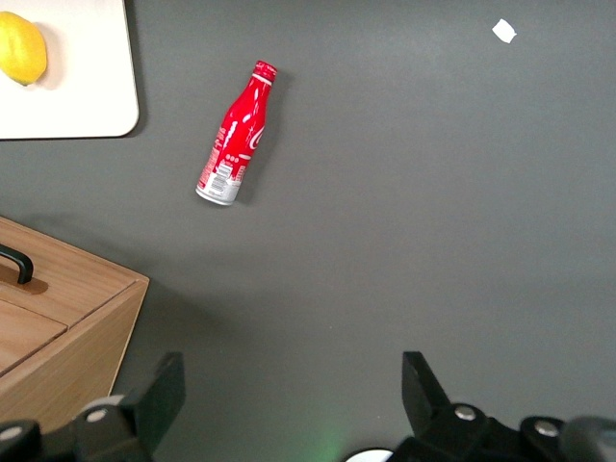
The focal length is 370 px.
If the coke bottle were picked up and set down at the lemon, it would have traveled across the image to the left.
Vertical direction in the photo, the lemon to the coke bottle: down.
